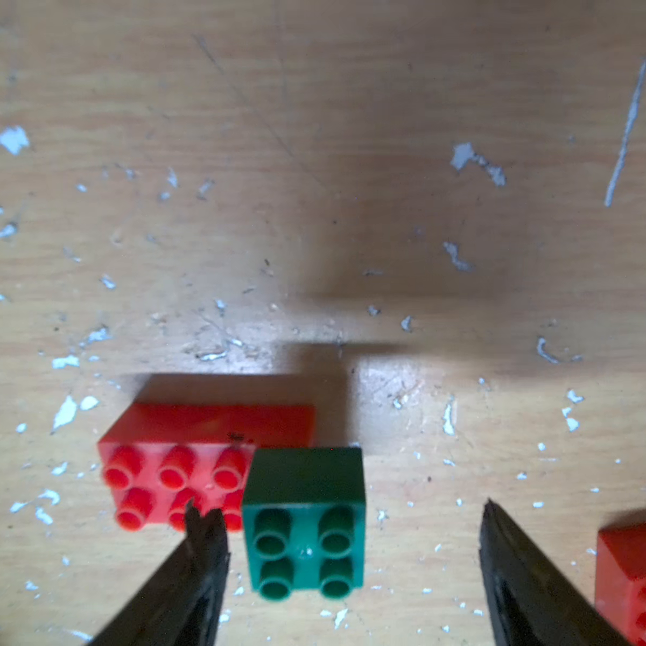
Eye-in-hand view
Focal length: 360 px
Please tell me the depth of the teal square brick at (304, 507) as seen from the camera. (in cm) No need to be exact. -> 8
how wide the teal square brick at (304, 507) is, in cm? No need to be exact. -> 3
